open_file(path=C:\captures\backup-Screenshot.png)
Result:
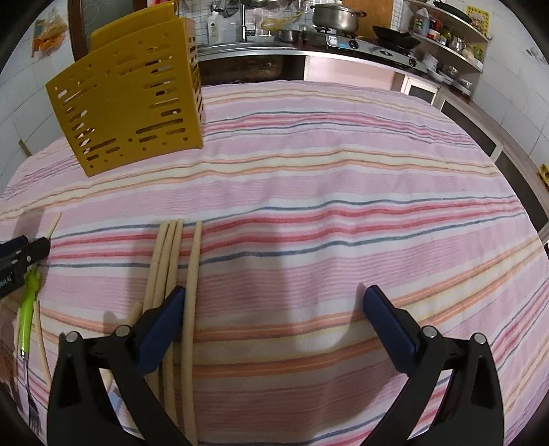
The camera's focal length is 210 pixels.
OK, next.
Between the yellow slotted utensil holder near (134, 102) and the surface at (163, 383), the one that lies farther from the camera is the yellow slotted utensil holder near (134, 102).
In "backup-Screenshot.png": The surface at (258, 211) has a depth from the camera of 13.9 centimeters.
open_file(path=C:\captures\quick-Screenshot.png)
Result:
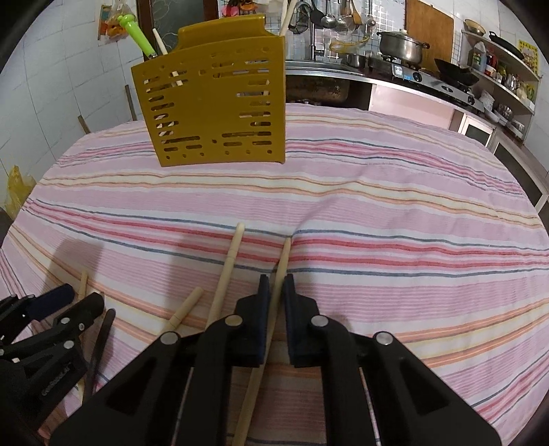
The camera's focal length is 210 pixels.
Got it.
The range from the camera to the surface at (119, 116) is 116.4 centimeters.
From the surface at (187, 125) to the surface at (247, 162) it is 7.6 centimeters.
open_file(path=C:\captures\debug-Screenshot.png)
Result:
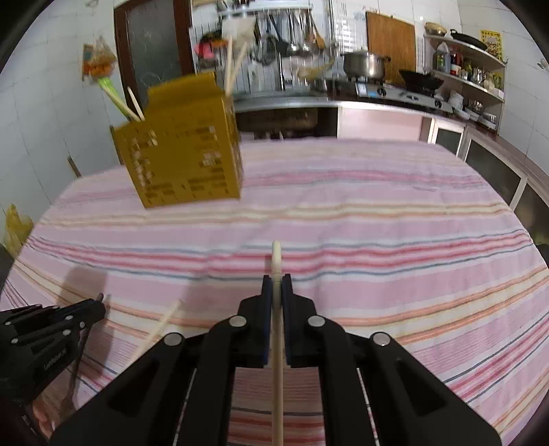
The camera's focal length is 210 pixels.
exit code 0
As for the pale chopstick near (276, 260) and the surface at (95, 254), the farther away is the surface at (95, 254).
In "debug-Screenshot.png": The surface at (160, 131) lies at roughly 20.4 centimeters from the camera.
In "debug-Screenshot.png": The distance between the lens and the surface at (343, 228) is 20.9 centimeters.
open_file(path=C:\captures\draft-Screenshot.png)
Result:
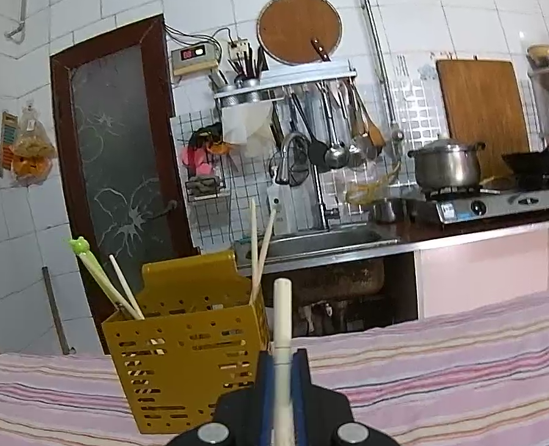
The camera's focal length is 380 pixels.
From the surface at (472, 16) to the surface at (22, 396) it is 214.0 centimeters.
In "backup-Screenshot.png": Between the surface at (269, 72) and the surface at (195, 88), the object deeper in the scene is the surface at (269, 72).
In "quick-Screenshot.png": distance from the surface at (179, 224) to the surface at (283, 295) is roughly 10.2 centimeters
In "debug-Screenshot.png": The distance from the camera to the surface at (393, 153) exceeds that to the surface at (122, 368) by 22.0 centimeters.
